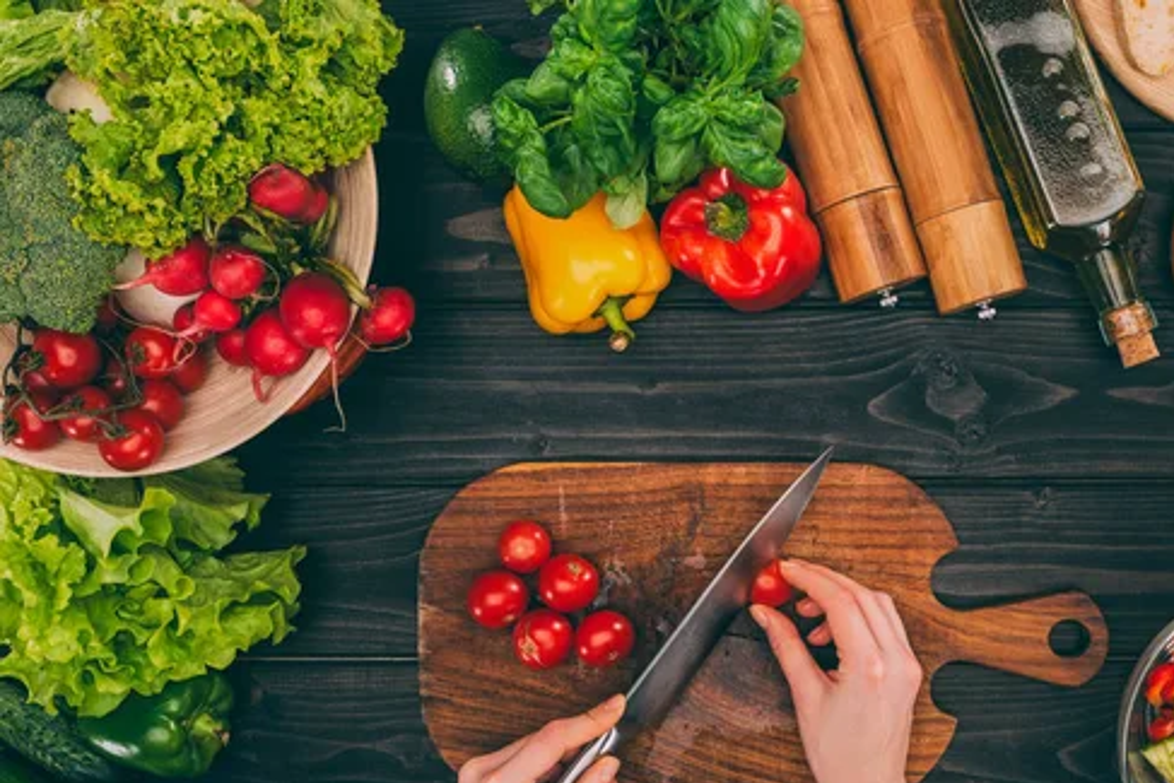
| the kitchen knife at column 702, row 627 observed depth | 95.6 cm. |
| the avocado at column 468, row 102 range from camera | 91.4 cm. |
| est. distance the kitchen knife at column 702, row 627 to the yellow bell pepper at column 587, row 268 | 23.3 cm. |
| the surface at column 989, row 44 to the red bell pepper at column 743, row 239 straight line | 19.1 cm. |
| the surface at column 78, row 143 camera distance | 81.4 cm. |
